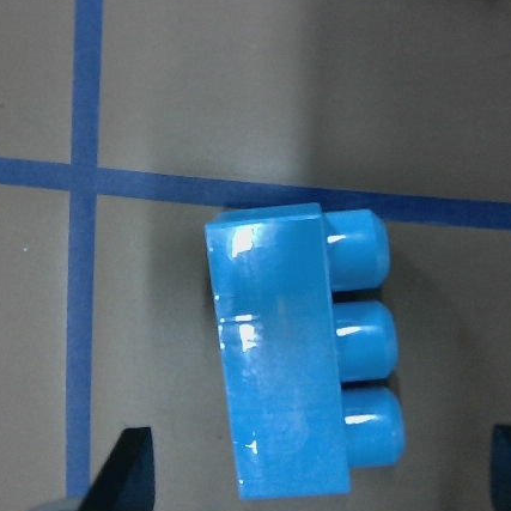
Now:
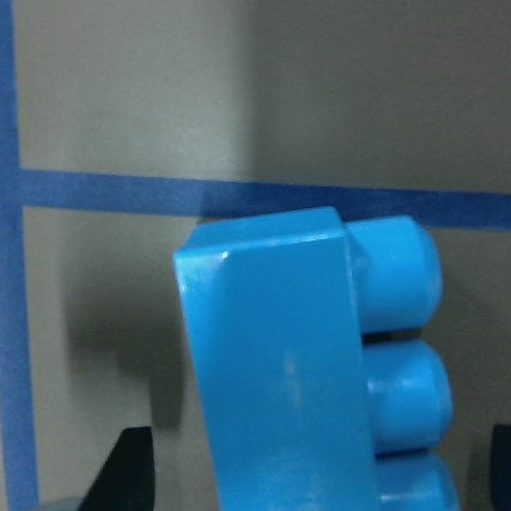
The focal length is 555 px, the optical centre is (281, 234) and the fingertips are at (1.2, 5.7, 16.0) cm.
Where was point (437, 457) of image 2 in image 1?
[389, 390]
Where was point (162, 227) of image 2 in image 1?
[197, 213]
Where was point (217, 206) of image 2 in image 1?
[235, 199]
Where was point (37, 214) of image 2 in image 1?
[107, 200]
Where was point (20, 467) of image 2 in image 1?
[78, 392]
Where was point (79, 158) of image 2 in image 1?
[140, 161]
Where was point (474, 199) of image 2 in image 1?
[421, 200]
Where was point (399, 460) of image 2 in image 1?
[360, 389]
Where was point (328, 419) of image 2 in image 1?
[307, 349]
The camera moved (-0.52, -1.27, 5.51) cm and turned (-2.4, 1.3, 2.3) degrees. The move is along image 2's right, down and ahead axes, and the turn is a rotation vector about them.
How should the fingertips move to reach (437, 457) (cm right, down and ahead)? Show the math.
In image 1: (389, 390)
Lens distortion: small
Corrected for the turn = (389, 390) rotated by (2.4, -1.3, -2.3) degrees = (381, 360)
Parallax in y = 360 − 457 = -97 px
Pixels from centre = 360 − 234 = 126 px
Depth = (focal length × move down − pixels from centre × move ahead) / parallax = (555 × (-1.27) − 126 × 5.51) / (-97) = (-704.85 − 694.26) / (-97) = -1399.11 / (-97) = 14.4 cm
Right of the camera = (x − centre x) × depth / focal length = (437 − 281) × 14.4 / 555 = 4.0 cm
Down from the camera = (y − centre y) × depth / focal length = (457 − 234) × 14.4 / 555 = 5.8 cm
From the fingertips = (right, down, depth) − fingertips = (4.0, 5.8, 14.4) − (1.2, 5.7, 16.0) = (2.8, 0.1, -1.6) cm
Between the fingers? maybe
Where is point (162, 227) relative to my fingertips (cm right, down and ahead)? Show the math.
In image 1: (197, 213)
Lens distortion: small
Corrected for the turn = (197, 213) rotated by (2.4, -1.3, -2.3) degrees = (183, 193)
Parallax in y = 193 − 227 = -34 px
Pixels from centre = 193 − 234 = -41 px
Depth = (focal length × move down − pixels from centre × move ahead) / parallax = (555 × (-1.27) − (-41) × 5.51) / (-34) = (-704.85 − (-225.91)) / (-34) = -478.94 / (-34) = 14.1 cm
Right of the camera = (x − centre x) × depth / focal length = (162 − 281) × 14.1 / 555 = -3.0 cm
Down from the camera = (y − centre y) × depth / focal length = (227 − 234) × 14.1 / 555 = -0.2 cm
From the fingertips = (right, down, depth) − fingertips = (-3.0, -0.2, 14.1) − (1.2, 5.7, 16.0) = (-4.2, -5.9, -1.9) cm
Between the fingers? no
